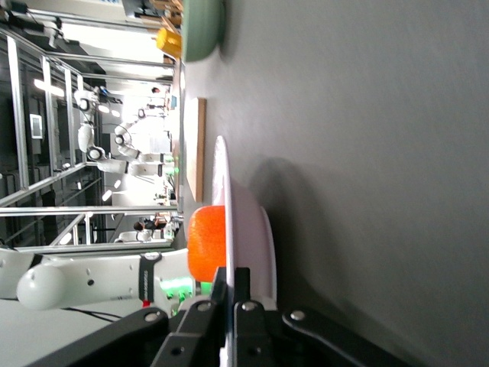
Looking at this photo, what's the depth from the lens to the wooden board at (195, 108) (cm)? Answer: 69.4 centimeters.
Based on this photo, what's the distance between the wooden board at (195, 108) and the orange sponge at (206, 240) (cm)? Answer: 54.2 centimeters.
